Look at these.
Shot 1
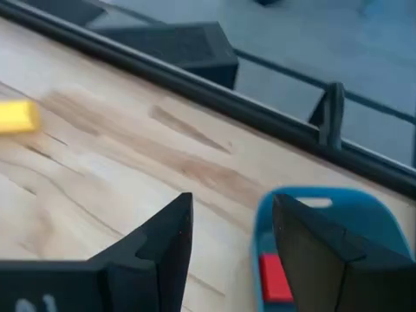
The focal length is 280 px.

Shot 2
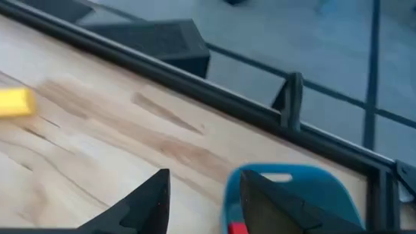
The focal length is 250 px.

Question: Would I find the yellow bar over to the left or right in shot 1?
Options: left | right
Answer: left

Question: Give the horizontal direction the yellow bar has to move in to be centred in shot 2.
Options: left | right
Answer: right

